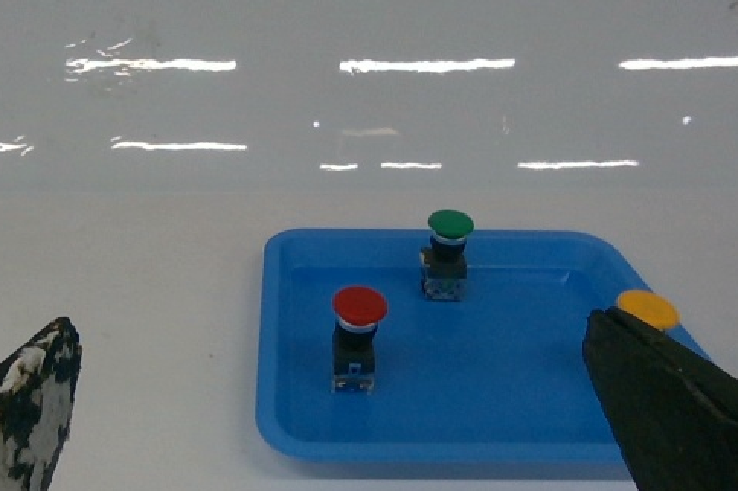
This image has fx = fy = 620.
1. Is the red button seen at x=360, y=305 positioned less than 0.1 metres from the arm's fingertips? True or false?
false
2. What vertical offset, in the gripper frame, lies between the tray seen at x=296, y=433 and the gripper's approach axis?
down 0.275 metres
3. Forward distance along the approach axis, fingertips to the tray seen at x=296, y=433?
0.198 metres
